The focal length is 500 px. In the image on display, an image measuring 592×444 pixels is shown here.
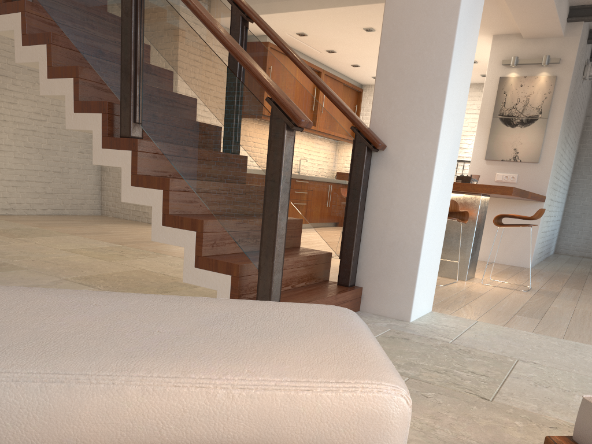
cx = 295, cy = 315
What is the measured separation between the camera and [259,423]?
736 millimetres

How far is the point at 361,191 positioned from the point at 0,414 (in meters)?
2.69

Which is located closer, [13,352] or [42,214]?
[13,352]

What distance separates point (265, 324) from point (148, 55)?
2.34 m

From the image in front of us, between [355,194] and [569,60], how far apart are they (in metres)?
4.66

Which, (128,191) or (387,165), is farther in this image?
(387,165)

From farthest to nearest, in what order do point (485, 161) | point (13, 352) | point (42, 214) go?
point (42, 214)
point (485, 161)
point (13, 352)

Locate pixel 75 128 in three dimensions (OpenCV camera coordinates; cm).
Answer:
(-131, -111, 299)

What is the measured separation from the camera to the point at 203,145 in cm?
258

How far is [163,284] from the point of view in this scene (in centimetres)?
351

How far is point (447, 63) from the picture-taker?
279 centimetres

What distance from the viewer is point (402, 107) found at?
296cm

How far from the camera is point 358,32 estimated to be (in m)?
6.77

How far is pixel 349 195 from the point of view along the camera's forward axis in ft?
10.2

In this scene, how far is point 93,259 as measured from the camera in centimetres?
419

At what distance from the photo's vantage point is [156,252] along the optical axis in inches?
190

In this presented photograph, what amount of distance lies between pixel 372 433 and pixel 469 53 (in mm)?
2974

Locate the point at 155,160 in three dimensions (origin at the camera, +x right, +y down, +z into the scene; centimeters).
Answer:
(-80, -89, 288)

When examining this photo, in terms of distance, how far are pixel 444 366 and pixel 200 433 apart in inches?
73.6

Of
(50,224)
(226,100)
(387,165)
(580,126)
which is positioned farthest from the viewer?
(580,126)

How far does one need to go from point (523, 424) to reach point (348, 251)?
5.41 feet

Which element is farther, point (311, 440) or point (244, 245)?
point (244, 245)

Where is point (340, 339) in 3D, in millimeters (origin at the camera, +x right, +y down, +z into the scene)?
(81, 42, 906)
